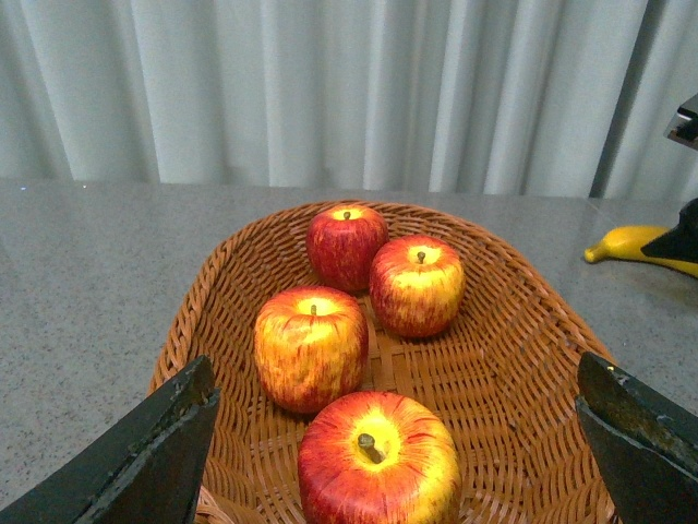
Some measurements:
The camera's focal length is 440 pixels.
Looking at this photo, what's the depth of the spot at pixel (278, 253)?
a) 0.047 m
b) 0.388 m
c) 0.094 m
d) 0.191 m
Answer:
b
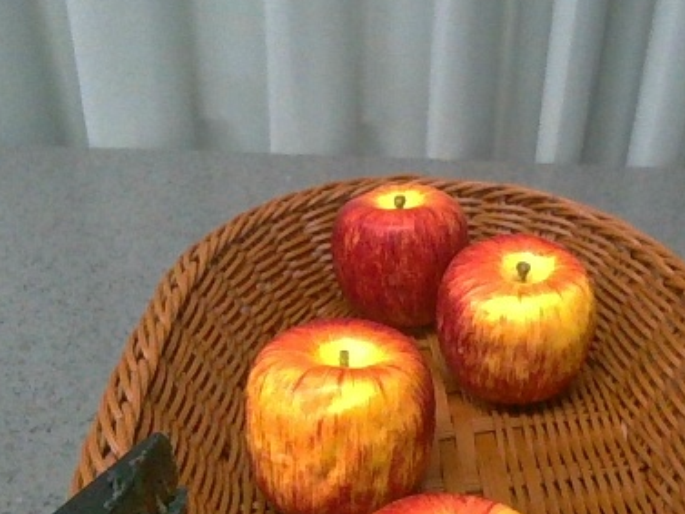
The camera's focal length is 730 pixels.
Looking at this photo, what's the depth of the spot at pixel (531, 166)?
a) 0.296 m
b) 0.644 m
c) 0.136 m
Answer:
b
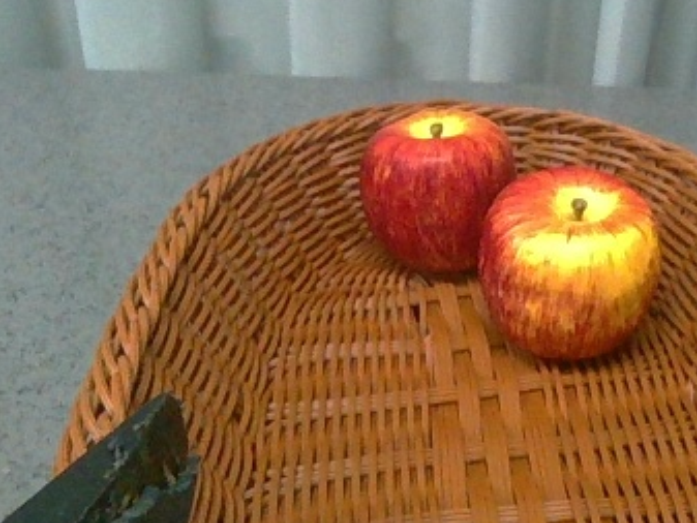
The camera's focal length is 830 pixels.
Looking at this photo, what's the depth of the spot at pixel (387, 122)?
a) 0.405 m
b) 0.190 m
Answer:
a
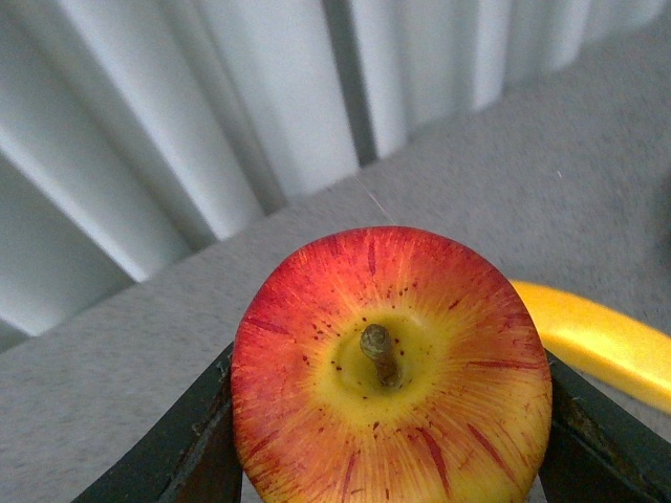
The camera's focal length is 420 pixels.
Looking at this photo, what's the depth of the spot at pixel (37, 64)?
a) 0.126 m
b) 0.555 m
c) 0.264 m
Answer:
c
